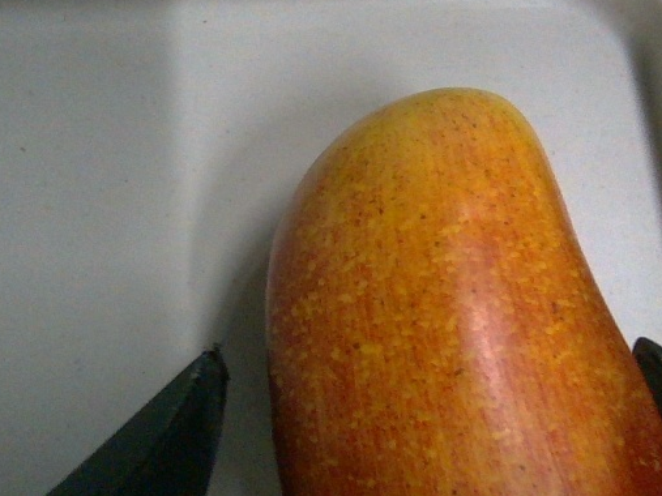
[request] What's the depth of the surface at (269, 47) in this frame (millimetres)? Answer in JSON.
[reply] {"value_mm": 129}
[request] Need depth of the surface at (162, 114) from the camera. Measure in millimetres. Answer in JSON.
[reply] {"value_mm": 126}
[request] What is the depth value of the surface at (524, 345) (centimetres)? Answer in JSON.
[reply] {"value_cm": 6.4}
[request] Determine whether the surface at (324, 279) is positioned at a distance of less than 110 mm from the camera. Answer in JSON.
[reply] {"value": true}
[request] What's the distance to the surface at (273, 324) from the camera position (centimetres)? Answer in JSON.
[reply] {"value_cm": 8.1}
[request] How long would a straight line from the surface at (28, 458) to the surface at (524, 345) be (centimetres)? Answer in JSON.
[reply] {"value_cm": 10.2}
